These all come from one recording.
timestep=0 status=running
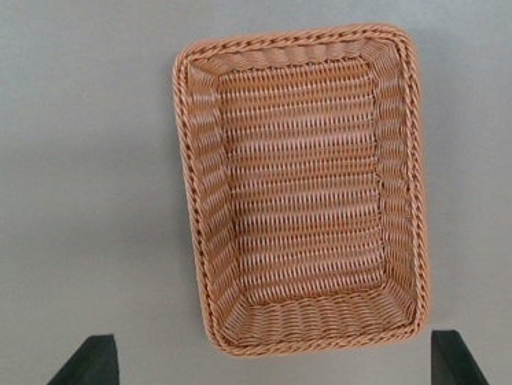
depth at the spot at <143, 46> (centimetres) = 59
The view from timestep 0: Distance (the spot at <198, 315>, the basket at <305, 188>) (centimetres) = 20
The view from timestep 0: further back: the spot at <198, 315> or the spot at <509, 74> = spot at <198, 315>
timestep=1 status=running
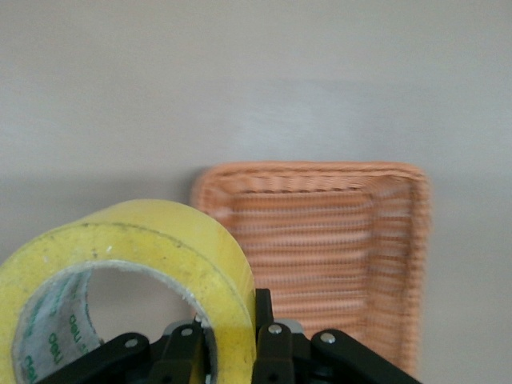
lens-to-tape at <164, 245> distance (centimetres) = 11
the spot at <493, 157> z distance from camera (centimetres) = 40
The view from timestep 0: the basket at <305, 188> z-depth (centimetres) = 61
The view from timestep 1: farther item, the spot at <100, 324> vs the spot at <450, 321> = spot at <450, 321>
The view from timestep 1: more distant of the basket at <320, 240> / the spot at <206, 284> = basket at <320, 240>
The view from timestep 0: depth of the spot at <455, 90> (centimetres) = 57
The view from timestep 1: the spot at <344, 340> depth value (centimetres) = 11
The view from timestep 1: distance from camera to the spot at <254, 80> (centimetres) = 35
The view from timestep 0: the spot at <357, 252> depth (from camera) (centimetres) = 63
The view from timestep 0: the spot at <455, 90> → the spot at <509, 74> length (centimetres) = 6
